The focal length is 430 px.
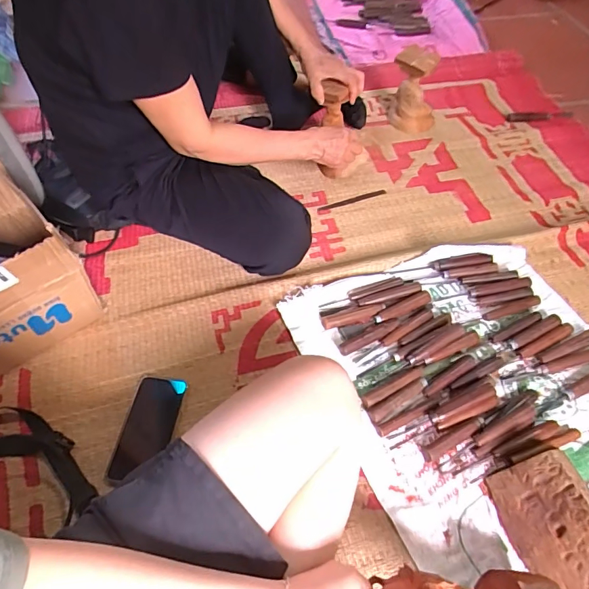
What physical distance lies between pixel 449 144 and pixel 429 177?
14.8 centimetres

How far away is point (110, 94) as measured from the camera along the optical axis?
0.610 m

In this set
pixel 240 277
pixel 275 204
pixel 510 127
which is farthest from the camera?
pixel 510 127

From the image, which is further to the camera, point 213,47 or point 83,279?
point 213,47

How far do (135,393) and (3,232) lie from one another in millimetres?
339

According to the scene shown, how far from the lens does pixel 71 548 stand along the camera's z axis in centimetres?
33.8

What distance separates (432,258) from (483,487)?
0.401 metres

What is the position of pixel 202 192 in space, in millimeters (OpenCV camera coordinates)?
(-161, -177, 744)

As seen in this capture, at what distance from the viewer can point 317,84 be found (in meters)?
0.877

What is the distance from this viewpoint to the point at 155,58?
64.2cm

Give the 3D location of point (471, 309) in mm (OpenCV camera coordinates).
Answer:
(318, 26, 768)

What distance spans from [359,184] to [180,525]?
0.783m

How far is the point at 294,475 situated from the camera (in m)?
0.461

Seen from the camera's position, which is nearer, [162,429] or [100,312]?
[162,429]

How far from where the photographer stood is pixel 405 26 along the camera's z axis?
4.694 ft

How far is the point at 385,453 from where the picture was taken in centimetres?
62.2

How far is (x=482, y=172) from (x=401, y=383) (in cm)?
60.2

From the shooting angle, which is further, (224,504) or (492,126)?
(492,126)

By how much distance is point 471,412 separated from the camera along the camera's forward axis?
2.103 ft

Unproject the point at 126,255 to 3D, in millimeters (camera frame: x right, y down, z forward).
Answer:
(-326, -76, 831)

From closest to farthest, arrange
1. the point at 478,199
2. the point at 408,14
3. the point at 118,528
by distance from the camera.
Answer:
the point at 118,528, the point at 478,199, the point at 408,14

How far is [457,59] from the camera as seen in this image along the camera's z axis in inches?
49.11

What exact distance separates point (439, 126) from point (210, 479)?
1034 mm
